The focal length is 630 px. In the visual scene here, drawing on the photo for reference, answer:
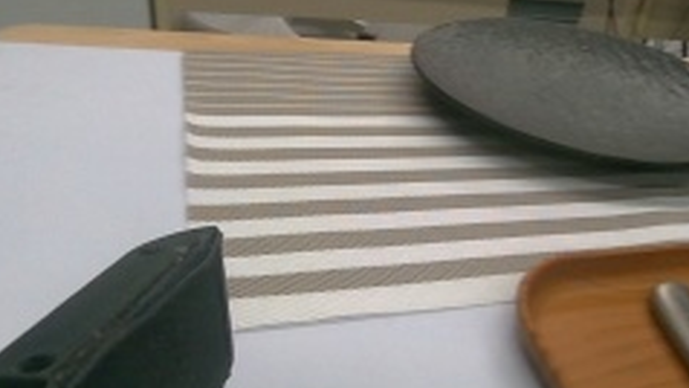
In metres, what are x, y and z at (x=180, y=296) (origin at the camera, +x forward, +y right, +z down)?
(0.081, -0.020, 0.013)

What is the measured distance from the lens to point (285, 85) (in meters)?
0.359

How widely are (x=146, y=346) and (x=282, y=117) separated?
0.848ft

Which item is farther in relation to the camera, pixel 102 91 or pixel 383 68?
pixel 383 68

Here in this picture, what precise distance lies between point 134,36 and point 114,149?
0.654 ft

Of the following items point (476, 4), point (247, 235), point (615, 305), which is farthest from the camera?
point (476, 4)

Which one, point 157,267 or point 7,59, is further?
point 7,59

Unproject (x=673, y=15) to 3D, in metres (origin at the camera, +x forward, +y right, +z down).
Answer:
(1.604, 0.891, -0.488)

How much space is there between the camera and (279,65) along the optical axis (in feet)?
1.263

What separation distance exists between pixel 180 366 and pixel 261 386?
104 millimetres

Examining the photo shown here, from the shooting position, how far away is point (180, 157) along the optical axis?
0.283 m

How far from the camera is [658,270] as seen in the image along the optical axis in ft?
0.741

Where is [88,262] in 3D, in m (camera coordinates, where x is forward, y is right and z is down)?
(0.221, -0.083, 0.023)

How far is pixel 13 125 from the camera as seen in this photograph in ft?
0.968

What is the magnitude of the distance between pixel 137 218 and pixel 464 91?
0.182 meters

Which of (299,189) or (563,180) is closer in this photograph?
(299,189)

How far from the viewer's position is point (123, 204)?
0.250 meters

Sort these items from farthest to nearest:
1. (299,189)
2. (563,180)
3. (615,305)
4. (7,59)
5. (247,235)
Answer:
(7,59)
(563,180)
(299,189)
(247,235)
(615,305)

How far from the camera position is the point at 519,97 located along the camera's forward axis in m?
0.356

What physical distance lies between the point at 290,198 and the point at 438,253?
0.066 meters

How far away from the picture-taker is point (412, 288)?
218 mm

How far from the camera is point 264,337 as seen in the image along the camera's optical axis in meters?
0.196

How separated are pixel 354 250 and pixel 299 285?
0.090 feet
